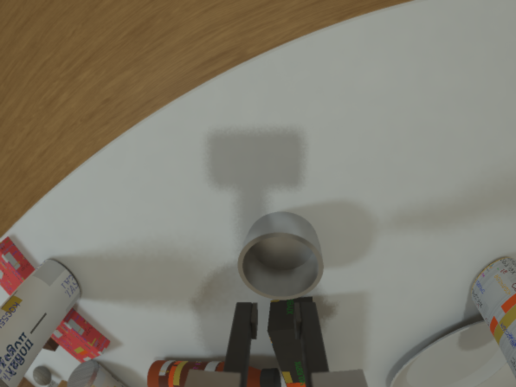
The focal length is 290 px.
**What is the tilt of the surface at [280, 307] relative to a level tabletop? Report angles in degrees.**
90°

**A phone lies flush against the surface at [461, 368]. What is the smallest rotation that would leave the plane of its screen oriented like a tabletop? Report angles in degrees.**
0°

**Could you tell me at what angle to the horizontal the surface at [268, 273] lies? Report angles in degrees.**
84°

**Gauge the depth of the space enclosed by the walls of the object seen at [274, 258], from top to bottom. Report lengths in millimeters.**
26mm

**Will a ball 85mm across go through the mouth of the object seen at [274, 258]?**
nope

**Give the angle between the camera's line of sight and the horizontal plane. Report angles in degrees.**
65°

